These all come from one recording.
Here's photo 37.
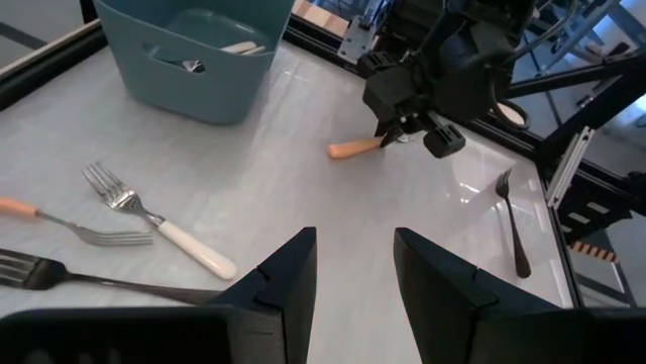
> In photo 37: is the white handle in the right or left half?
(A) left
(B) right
(A) left
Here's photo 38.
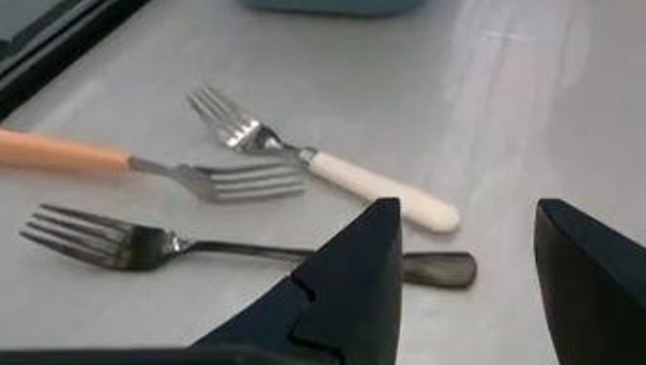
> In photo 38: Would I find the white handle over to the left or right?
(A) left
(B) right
(B) right
